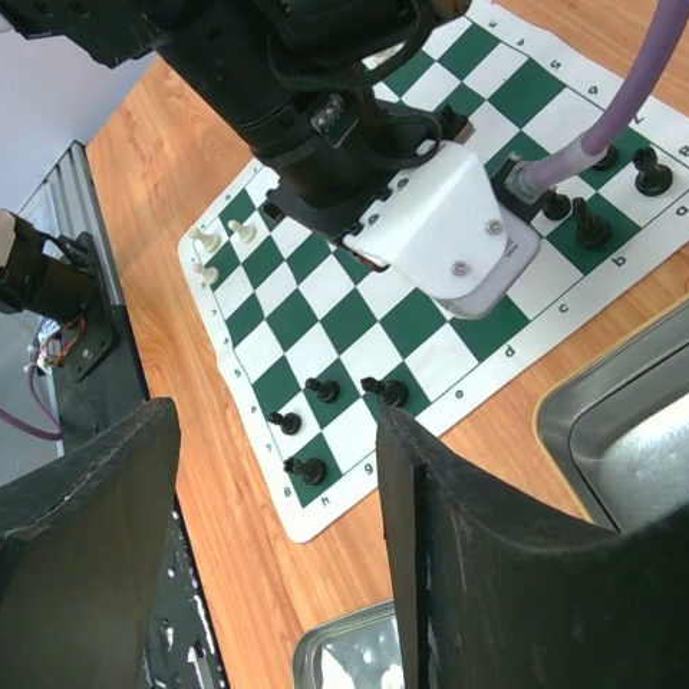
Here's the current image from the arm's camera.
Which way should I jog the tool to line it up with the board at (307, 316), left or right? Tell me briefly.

The answer is right.

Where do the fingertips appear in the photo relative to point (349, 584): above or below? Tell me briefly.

The fingertips appear above point (349, 584) in the photo.

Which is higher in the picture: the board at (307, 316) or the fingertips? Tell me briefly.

The board at (307, 316) is higher in the picture.

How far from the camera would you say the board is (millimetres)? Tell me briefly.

461 mm or so.

